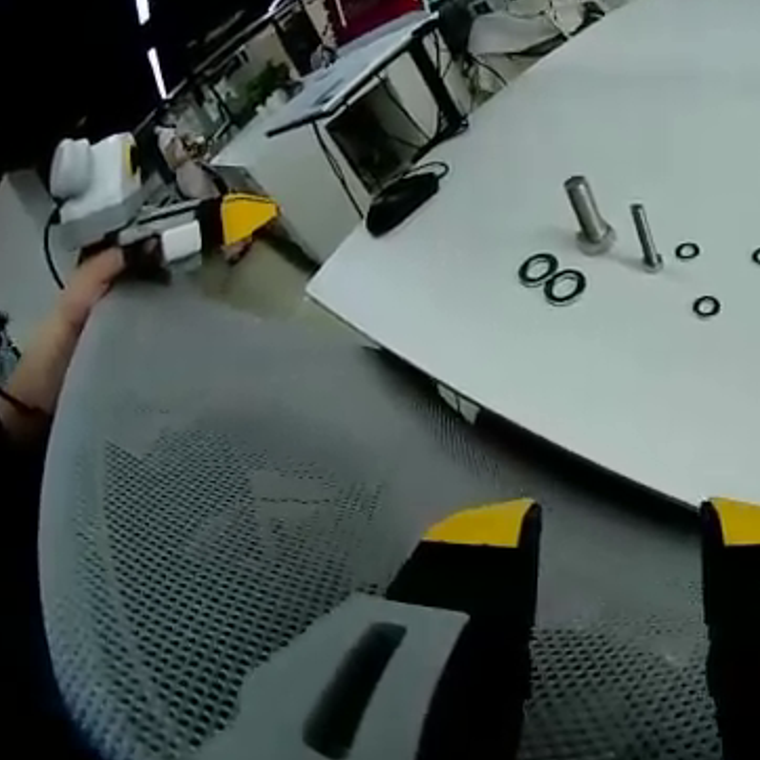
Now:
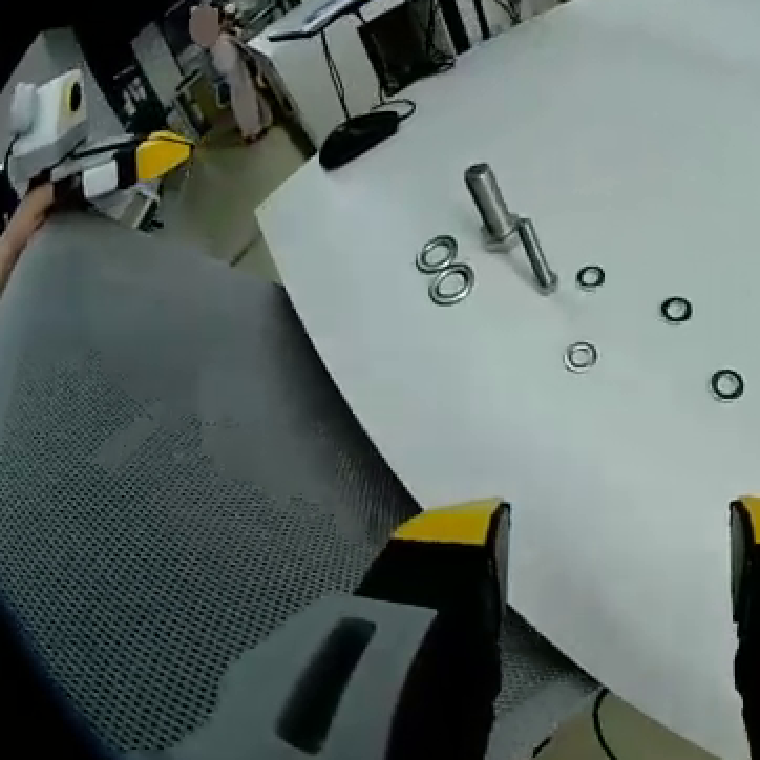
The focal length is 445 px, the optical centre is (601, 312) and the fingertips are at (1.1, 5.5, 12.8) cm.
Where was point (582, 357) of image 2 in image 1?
[707, 307]
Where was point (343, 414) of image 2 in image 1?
[474, 433]
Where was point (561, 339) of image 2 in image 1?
[683, 299]
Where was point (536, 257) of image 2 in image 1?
[647, 240]
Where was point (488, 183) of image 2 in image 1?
[585, 192]
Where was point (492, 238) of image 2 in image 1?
[589, 242]
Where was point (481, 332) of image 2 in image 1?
[608, 315]
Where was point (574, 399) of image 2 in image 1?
[712, 339]
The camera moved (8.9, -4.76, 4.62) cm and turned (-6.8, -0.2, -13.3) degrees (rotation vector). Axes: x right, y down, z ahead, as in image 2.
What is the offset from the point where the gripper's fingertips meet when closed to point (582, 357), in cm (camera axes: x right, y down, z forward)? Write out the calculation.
In image 1: (707, 307)
Lens distortion: small
Corrected for the turn = (707, 307) rotated by (6.8, 0.2, 13.3) degrees = (714, 279)
Disparity in x = 714 - 582 = 132 px
Pixels from centre = 714 - 601 = 113 px
Depth = (focal length * move right - pixels from centre * move ahead) / disparity = (445 * 8.9 - 113 * 4.62) / 132 = (3960.5 - 522.06) / 132 = 3438.44 / 132 = 26.0 cm
Right of the camera = (x - centre x) * depth / focal length = (582 - 601) * 26.0 / 445 = -1.1 cm
Down from the camera = (y - centre y) * depth / focal length = (357 - 312) * 26.0 / 445 = 2.6 cm
From the fingertips = (right, down, depth) - fingertips = (-1.1, 2.6, 26.0) - (1.1, 5.5, 12.8) = (-2.2, -2.9, 13.2) cm
Between the fingers? no
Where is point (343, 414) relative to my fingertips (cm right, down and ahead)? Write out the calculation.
In image 1: (474, 433)
Lens distortion: too large to triangulate
Depth by eye ~ 28.9 cm
Right of the camera ~ -19.5 cm
Down from the camera ~ 7.8 cm
From the fingertips = (right, down, depth) - fingertips = (-19.5, 7.8, 28.9) - (1.1, 5.5, 12.8) = (-20.6, 2.3, 16.1) cm
Between the fingers? no
